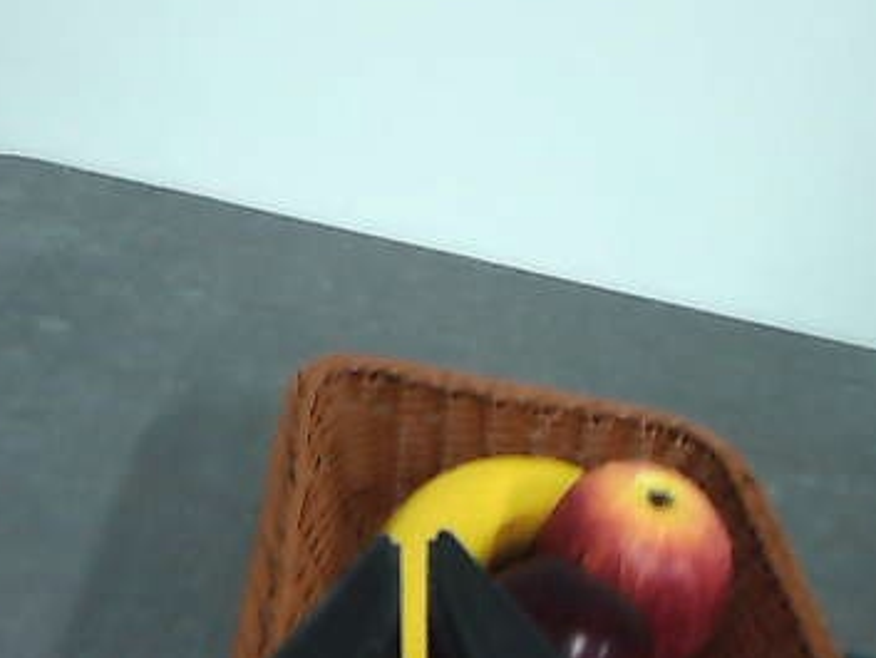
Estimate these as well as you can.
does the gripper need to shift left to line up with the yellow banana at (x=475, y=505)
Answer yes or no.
No.
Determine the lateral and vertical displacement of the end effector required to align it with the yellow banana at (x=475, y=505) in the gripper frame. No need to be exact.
Right: 2 centimeters, down: 15 centimeters.
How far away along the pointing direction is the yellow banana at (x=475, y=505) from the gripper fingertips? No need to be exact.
26 centimeters.
